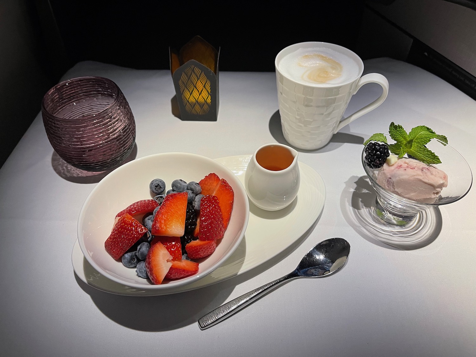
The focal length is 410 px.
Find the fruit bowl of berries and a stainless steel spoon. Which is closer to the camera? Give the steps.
Fruit bowl of berries: pixel (163, 221), depth ≈ 30.0 cm
Stainless steel spoon: pixel (307, 268), depth ≈ 33.2 cm
Comparison: 30.0 < 33.2
Closer to the camera: fruit bowl of berries
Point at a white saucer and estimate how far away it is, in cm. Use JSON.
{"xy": [252, 244], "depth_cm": 33.5}
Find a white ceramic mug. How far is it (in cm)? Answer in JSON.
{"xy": [320, 98], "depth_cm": 37.3}
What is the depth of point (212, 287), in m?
0.321
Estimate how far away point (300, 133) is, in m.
0.421
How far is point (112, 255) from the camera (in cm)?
31.0
